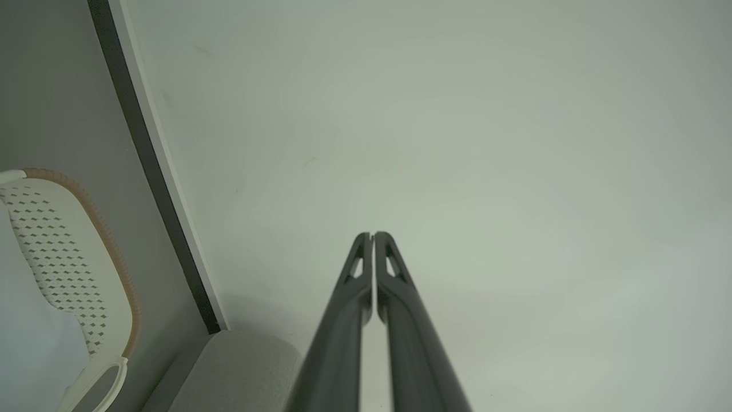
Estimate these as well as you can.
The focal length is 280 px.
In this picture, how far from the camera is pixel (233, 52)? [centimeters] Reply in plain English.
The distance between the lens and pixel (233, 52) is 49.9 cm.

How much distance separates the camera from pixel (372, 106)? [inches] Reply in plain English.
Measured from the camera, pixel (372, 106) is 21.3 in away.

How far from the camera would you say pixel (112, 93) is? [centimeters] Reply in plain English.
In this image, the depth of pixel (112, 93) is roughly 51.3 cm.

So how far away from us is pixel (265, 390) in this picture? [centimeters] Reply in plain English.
Looking through the camera, pixel (265, 390) is about 58.6 cm away.

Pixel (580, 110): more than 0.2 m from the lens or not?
yep

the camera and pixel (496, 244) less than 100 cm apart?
yep

